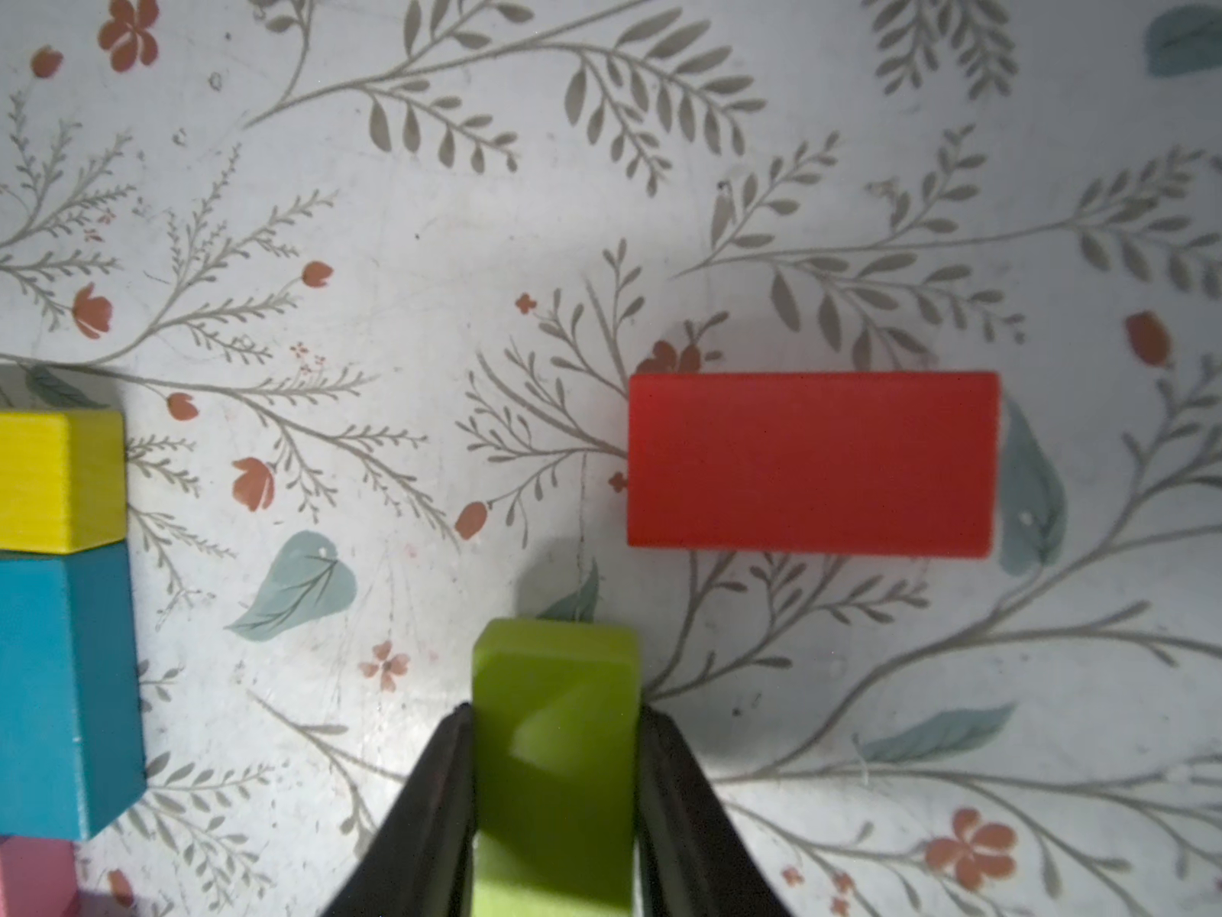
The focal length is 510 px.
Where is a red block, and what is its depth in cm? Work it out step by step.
Pixel: (810, 463)
Endpoints: (628, 455), (998, 465)
Span in the image = √((998 - 628)² + (465 - 455)²) = 370 px
Actual span ≈ 6.0 cm
Distance = focal length · actual span / span in the image = 510 · 6.0 / 370 = 8.3 cm
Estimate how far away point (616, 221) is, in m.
0.10
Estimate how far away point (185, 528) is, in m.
0.12
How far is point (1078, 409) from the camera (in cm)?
9.5
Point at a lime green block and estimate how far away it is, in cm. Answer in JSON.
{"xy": [553, 714], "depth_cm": 8.9}
